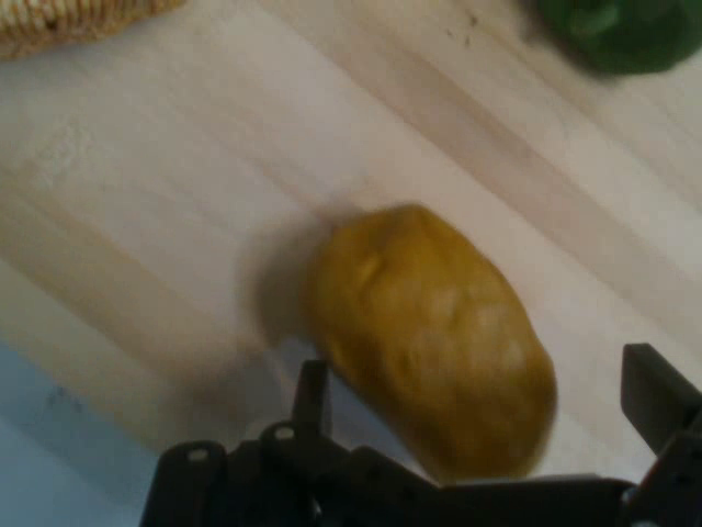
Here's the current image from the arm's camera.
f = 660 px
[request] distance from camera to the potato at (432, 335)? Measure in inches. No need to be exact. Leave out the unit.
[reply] 7
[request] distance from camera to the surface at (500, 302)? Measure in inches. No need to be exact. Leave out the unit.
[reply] 7
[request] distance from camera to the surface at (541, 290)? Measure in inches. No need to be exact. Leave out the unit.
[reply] 9
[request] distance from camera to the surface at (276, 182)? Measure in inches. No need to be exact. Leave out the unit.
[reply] 8
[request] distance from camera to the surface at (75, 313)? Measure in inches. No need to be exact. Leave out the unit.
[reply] 8
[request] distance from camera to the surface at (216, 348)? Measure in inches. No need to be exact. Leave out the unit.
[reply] 8
